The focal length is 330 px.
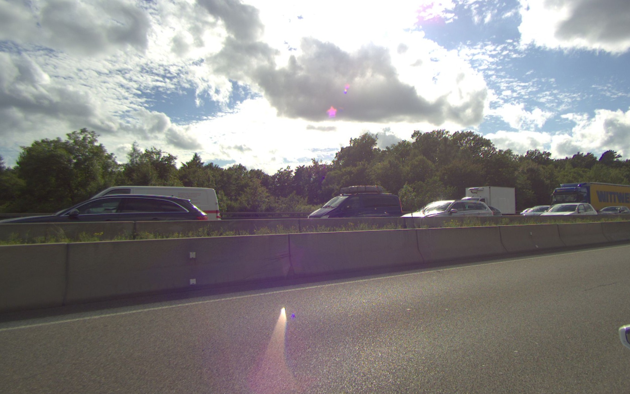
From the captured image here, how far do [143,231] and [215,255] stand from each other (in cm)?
150

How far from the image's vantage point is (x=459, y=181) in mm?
55252

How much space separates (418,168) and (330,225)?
62.7m

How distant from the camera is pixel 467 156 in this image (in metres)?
70.8

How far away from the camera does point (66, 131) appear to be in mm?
29450

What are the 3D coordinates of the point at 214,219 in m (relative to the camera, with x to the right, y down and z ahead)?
(-2.13, 0.45, 7.02)

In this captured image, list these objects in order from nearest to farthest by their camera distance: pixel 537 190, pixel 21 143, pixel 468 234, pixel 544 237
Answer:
pixel 468 234 → pixel 544 237 → pixel 21 143 → pixel 537 190

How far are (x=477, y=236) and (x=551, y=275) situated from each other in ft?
9.01

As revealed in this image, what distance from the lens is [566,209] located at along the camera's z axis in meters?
18.2

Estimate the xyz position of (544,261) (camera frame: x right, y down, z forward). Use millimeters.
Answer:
(5646, 1531, 8070)

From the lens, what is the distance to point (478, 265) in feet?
24.5

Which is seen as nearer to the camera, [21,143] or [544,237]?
[544,237]

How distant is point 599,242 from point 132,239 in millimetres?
15228

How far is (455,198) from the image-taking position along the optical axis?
54437 mm

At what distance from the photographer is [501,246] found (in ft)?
31.9

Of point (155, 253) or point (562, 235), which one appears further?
point (562, 235)

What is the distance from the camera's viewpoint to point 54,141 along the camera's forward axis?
31072 mm

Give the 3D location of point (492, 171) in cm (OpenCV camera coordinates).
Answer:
(3343, -452, 6157)

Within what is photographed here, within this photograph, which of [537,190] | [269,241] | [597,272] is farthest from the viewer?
[537,190]

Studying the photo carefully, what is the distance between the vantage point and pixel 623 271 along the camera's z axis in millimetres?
7148

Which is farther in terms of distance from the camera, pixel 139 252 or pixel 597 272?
pixel 597 272

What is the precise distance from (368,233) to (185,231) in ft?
12.7

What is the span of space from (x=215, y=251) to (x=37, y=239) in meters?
2.84
